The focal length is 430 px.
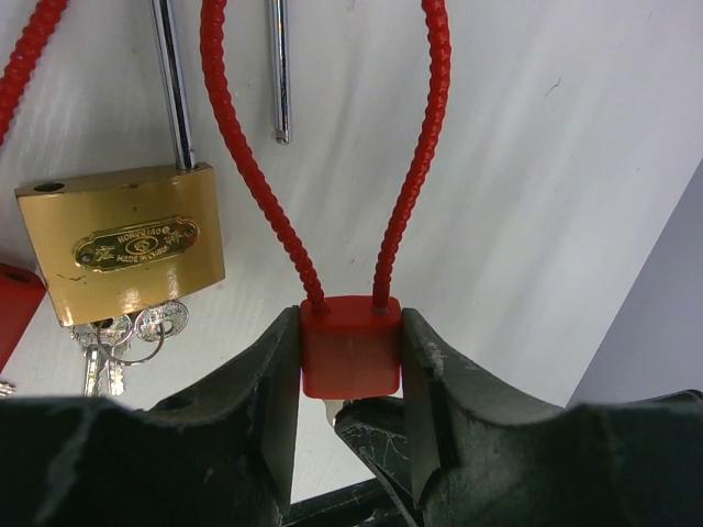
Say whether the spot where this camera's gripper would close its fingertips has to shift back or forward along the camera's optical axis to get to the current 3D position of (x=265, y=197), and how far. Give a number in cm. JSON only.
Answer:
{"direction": "back", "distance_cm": 2.7}

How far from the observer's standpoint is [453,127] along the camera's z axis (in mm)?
228

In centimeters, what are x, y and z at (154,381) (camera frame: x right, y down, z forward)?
(-8.6, 5.0, 18.0)

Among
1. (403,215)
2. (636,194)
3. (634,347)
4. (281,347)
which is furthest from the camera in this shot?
(634,347)

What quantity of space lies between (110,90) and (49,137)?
2.3cm

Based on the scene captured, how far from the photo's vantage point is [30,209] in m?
0.119

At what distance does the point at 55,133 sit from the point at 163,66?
38mm

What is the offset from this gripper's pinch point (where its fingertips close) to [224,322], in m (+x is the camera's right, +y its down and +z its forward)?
(-0.057, 0.007, 0.041)

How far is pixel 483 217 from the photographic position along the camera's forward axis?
0.279 m

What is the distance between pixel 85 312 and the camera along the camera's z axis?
137 millimetres

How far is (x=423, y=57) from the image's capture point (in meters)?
0.198

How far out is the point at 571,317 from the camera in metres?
0.451

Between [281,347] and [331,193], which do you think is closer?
[281,347]

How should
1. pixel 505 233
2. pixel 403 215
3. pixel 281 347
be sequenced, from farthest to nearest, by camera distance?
pixel 505 233, pixel 403 215, pixel 281 347

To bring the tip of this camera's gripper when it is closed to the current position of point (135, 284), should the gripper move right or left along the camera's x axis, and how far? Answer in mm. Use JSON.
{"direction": "left", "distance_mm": 72}

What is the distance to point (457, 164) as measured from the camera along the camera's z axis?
242 millimetres

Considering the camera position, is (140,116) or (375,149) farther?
(375,149)

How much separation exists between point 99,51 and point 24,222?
55 millimetres

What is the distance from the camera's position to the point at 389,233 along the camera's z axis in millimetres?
129

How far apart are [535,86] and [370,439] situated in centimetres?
22.4

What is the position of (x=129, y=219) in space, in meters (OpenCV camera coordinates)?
(-0.072, -0.014, 0.134)

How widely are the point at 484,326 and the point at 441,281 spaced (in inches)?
3.42

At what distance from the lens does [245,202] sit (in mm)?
173

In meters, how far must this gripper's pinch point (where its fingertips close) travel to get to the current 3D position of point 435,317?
0.154

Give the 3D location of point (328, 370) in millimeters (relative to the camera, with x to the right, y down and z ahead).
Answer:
(-9, 35, 137)

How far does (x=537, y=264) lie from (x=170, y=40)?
313 millimetres

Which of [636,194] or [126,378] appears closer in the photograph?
[126,378]
